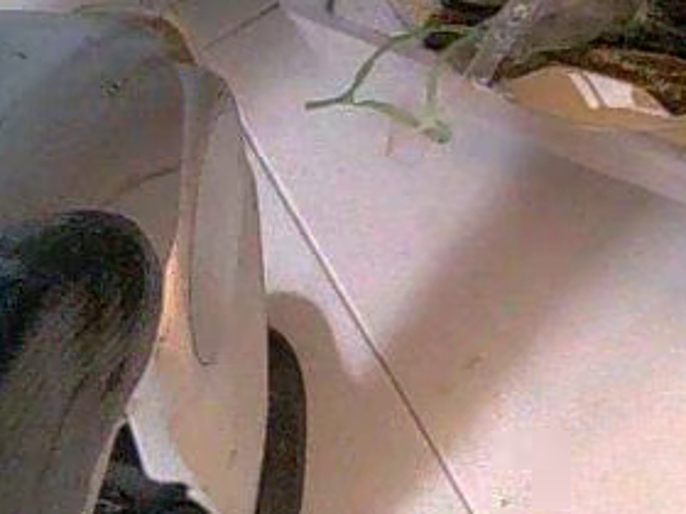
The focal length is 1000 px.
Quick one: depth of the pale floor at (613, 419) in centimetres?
About 56 cm

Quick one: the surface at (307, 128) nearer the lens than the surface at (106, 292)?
No

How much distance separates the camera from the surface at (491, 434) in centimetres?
About 57 cm

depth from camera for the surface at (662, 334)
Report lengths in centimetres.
About 56 cm

